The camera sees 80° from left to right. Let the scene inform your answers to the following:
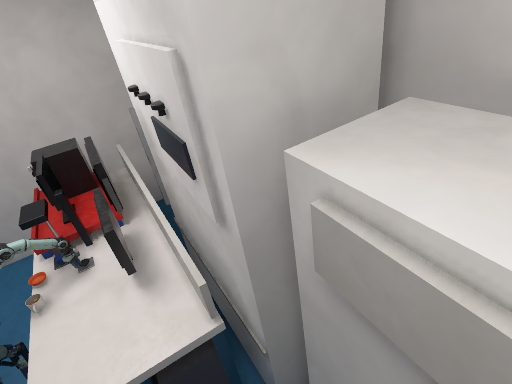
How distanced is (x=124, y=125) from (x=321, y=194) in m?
3.411

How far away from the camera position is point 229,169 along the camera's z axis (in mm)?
979

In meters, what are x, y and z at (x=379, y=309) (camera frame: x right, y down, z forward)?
(0.260, 0.247, 0.644)

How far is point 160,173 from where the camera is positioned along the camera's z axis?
236.3cm

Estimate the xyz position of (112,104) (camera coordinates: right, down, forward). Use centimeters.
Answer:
(-160.8, -98.0, 342.8)

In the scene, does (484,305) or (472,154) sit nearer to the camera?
(484,305)

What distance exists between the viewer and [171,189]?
2196mm

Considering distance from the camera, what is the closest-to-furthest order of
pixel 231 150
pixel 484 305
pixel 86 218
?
pixel 484 305 → pixel 231 150 → pixel 86 218

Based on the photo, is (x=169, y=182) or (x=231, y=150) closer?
(x=231, y=150)

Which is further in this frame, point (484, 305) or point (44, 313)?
point (44, 313)

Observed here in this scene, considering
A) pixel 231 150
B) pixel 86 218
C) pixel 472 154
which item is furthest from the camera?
pixel 86 218

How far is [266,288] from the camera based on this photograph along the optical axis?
133.8 cm

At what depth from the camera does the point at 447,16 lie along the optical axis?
38.53 inches

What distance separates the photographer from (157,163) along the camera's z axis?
2277mm

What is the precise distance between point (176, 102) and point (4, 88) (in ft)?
9.555

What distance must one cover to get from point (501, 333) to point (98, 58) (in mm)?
3749

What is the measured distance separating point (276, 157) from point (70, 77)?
303.9 centimetres

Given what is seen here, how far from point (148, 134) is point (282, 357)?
1.609 meters

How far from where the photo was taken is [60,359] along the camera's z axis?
160.7cm

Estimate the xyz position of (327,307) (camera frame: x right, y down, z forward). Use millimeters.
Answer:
(225, 363, 962)

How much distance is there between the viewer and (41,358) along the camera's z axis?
1.629 meters

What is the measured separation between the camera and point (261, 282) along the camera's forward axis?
130.2cm

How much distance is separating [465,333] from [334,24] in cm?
89.3
